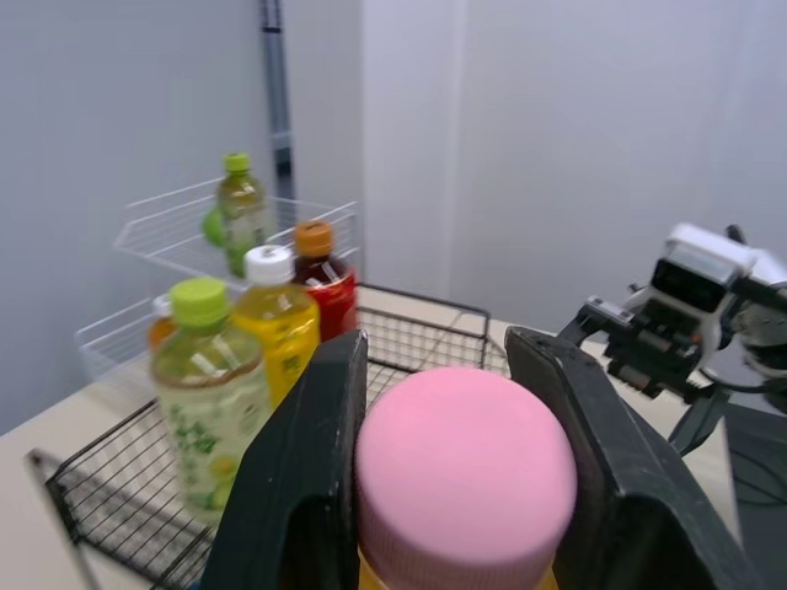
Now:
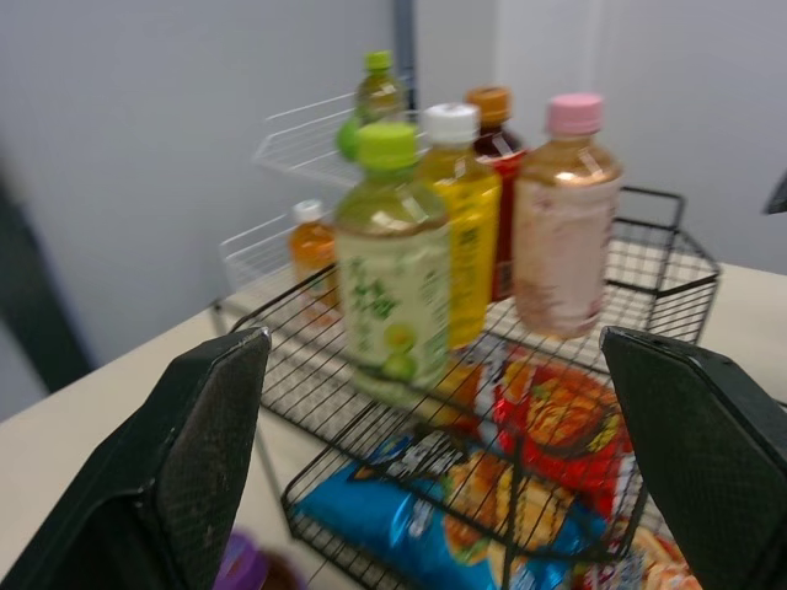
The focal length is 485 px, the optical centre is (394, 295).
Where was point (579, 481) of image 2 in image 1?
hidden
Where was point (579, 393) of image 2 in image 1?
hidden
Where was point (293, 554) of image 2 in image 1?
out of view
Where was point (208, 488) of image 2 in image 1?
on the gripper
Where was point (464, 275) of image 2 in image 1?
hidden
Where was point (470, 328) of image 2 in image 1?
hidden
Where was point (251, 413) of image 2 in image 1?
on the gripper
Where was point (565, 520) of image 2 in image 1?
out of view
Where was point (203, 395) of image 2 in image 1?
on the gripper
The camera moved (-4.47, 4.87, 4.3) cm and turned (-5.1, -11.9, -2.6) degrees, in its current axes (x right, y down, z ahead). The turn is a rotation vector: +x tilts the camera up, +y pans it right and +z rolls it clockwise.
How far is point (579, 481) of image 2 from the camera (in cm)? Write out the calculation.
Match in image 1: hidden, so can't triangulate
Estimated depth ≈ 31.2 cm
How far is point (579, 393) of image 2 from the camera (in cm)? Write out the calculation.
Match in image 1: hidden, so can't triangulate
Estimated depth ≈ 37.5 cm
